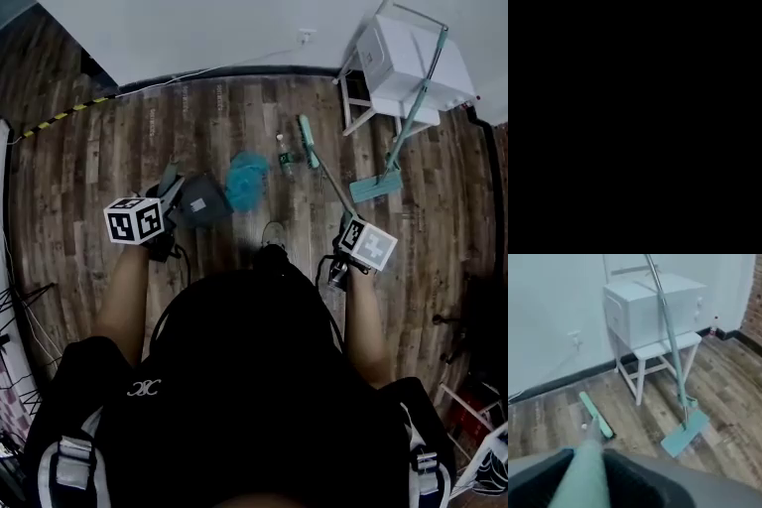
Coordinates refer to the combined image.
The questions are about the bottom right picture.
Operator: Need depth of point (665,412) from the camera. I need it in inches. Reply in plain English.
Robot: Point (665,412) appears at a camera distance of 41.1 in.
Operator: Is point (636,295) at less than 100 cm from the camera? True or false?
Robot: True.
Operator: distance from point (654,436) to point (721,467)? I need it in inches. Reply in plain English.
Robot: The direct distance between point (654,436) and point (721,467) works out to 16.7 in.
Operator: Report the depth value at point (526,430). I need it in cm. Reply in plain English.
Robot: In camera coordinates, point (526,430) has a depth of 88.6 cm.
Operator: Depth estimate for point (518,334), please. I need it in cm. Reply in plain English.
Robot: Point (518,334) lies at roughly 72.9 cm from the camera.
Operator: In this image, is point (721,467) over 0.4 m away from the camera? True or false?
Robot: True.
